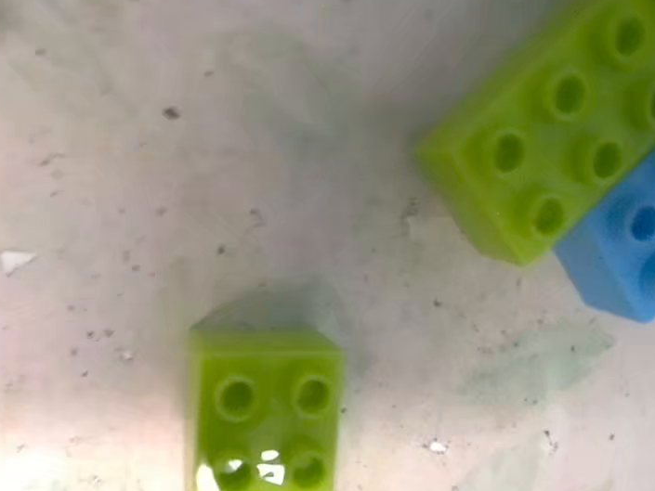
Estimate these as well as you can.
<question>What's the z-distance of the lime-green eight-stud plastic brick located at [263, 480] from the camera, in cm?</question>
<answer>13.0 cm</answer>
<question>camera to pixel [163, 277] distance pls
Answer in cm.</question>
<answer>13.7 cm</answer>
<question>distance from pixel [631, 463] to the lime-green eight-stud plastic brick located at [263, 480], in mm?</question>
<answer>113 mm</answer>
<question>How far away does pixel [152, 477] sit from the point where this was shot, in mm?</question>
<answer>142 mm</answer>
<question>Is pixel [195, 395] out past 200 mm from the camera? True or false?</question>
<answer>False</answer>
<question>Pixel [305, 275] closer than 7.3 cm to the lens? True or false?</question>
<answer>False</answer>
